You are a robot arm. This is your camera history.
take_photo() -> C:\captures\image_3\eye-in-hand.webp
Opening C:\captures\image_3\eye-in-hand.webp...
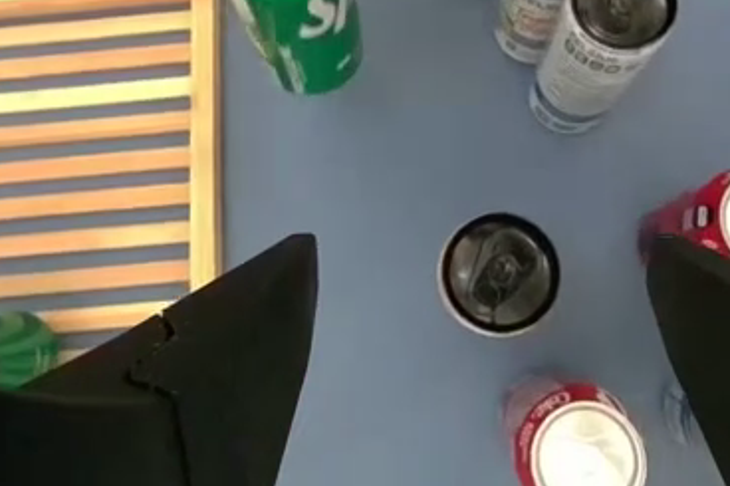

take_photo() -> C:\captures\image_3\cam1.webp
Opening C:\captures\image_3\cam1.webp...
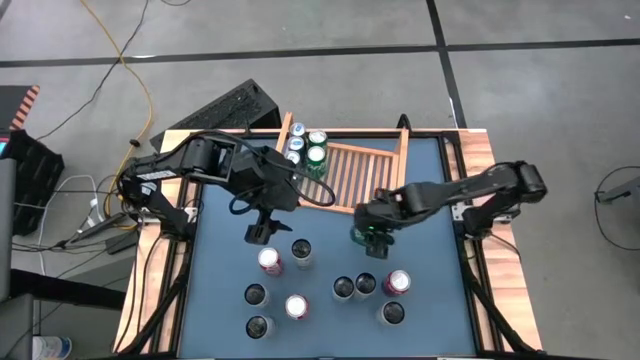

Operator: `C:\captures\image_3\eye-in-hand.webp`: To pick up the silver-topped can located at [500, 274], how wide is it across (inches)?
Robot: 2.2
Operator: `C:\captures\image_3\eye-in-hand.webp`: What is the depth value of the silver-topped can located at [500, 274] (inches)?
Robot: 11.7
